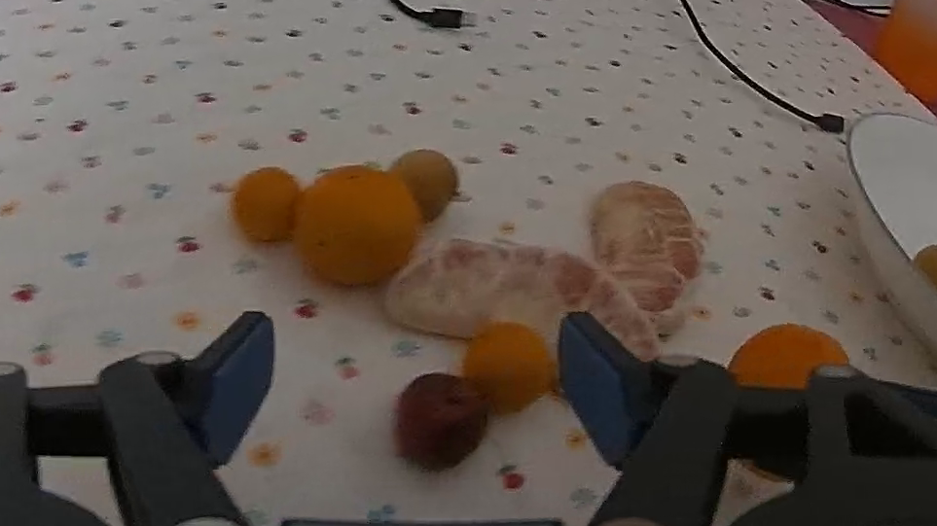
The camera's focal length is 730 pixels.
camera to the small orange distance pls
Answer: Roughly 19.3 cm.
Depth comparison between the dark red fruit at (x=440, y=420) and the dotted tablecloth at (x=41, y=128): which is farther?
Answer: The dotted tablecloth.
Is the dark red fruit at (x=440, y=420)'s width under 1 cm? (yes/no)
Answer: No.
Next, the distance between the dotted tablecloth and the brownish fruit at (x=427, y=184).
Answer: Roughly 15.5 cm.
Estimate how far from the lens the brownish fruit at (x=427, y=184) is.
Answer: Roughly 25.2 cm.
